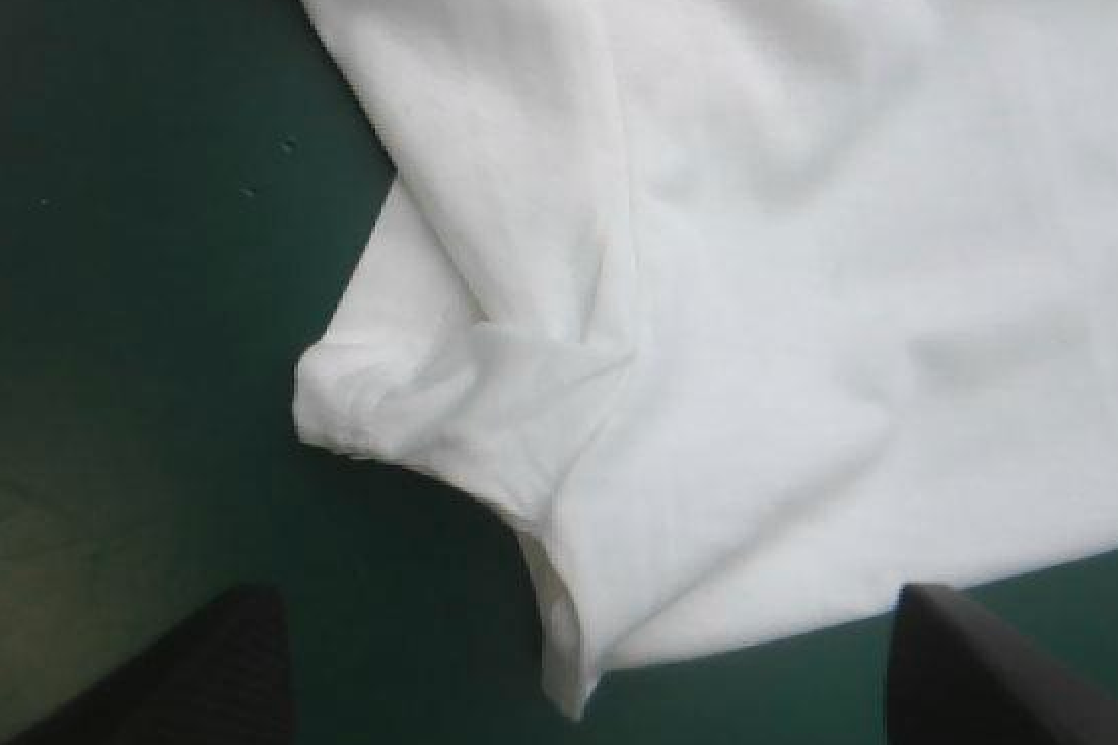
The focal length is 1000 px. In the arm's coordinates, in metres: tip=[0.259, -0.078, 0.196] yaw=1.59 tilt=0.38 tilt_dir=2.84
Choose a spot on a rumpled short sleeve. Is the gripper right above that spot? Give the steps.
Rumpled short sleeve: pixel (457, 388)
Spot straight below the gripper: (547, 551)
Offset right in the image ≈ -0.016 m
Offset up in the image ≈ 0.032 m
Image right, in the arm's axes = (cos(yaw), sin(yaw)) = (cos(1.59), sin(1.59)) = (-0.019, 1.000)
Image up, in the arm's axes = (-sin(yaw), cos(yaw)) = (-1.000, -0.019)
Move = offset right * image right + offset up * image up = -0.016 * (-0.019, 1.000) + 0.032 * (-1.000, -0.019) = (-0.032, -0.017) m
Goal = tip + move = (0.259, -0.078) + (-0.032, -0.017) = (0.227, -0.095) m
Distance to move = sqrt((-0.032)^2 + (-0.017)^2) = 0.036 m
Lined up (within 0.02 m)? 0.036 >= 0.02, so no
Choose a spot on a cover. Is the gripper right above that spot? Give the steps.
Cover: pixel (496, 411)
Spot straight below the gripper: (547, 551)
Offset right in the image ≈ -0.008 m
Offset up in the image ≈ 0.028 m
Image right, in the arm's axes = (cos(yaw), sin(yaw)) = (cos(1.59), sin(1.59)) = (-0.019, 1.000)
Image up, in the arm's axes = (-sin(yaw), cos(yaw)) = (-1.000, -0.019)
Move = offset right * image right + offset up * image up = -0.008 * (-0.019, 1.000) + 0.028 * (-1.000, -0.019) = (-0.028, -0.009) m
Goal = tip + move = (0.259, -0.078) + (-0.028, -0.009) = (0.231, -0.087) m
Distance to move = sqrt((-0.028)^2 + (-0.009)^2) = 0.029 m
Lined up (within 0.02 m)? 0.029 >= 0.02, so no
